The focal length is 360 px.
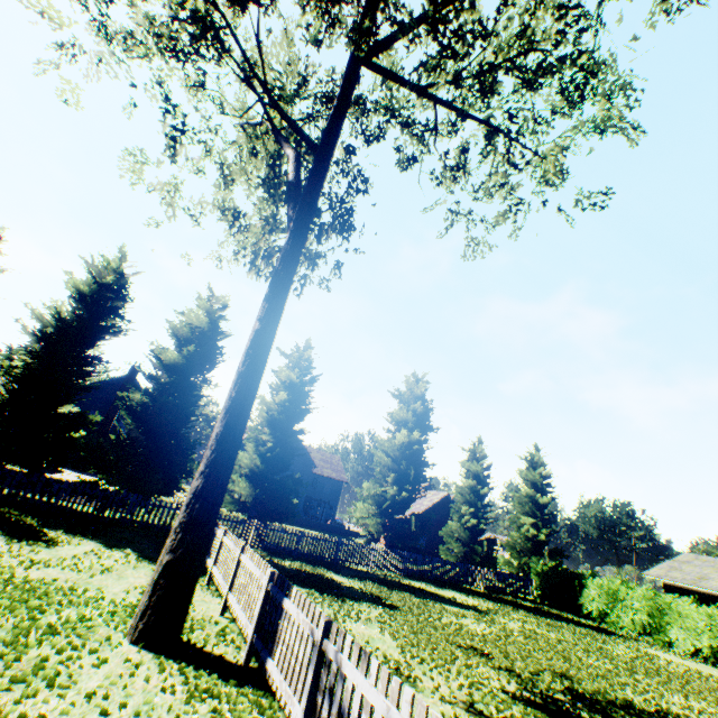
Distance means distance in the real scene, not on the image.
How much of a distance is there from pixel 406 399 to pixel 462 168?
1810 centimetres

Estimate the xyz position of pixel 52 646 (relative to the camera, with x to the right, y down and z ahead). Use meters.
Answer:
(-4.33, 4.06, 5.07)

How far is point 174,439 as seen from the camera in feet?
57.1

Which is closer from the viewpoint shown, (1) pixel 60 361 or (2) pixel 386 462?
(1) pixel 60 361

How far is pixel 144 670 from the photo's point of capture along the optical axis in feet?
17.0

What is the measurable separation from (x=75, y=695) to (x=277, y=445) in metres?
17.8

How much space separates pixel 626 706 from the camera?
8734mm

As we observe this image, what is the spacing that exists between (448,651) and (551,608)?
774 inches

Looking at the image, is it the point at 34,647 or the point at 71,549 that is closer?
the point at 34,647

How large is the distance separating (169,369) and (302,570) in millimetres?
11429

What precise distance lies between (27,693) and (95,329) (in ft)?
53.5

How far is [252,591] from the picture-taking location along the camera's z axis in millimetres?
7242

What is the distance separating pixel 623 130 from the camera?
40.0ft

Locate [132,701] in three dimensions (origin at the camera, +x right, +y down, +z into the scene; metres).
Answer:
(-2.82, 4.27, 4.47)

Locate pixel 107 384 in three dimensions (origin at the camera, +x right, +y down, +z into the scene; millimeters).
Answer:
(-28545, 2861, 40688)

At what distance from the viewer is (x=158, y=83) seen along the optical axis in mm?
9922

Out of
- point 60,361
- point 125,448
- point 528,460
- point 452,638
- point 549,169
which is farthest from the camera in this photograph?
point 528,460

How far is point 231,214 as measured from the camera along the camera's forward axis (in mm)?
15445

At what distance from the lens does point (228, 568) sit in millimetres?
9250

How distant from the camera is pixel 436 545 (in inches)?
1698

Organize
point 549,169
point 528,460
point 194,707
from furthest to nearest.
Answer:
point 528,460 → point 549,169 → point 194,707

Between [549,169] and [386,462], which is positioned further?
[386,462]

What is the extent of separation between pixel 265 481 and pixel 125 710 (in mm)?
17028
